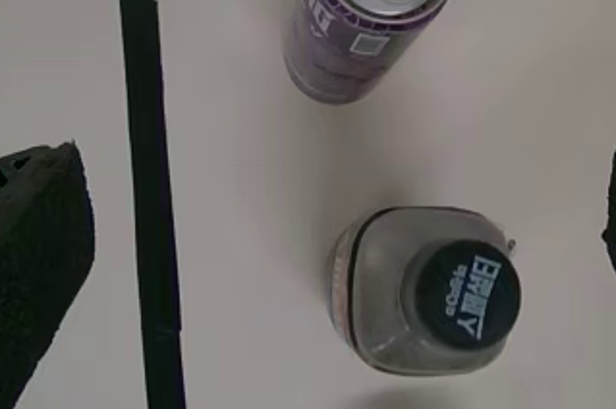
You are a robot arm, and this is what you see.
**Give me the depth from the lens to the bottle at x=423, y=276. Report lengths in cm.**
25.9

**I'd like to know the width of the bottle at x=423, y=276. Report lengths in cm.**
6.4

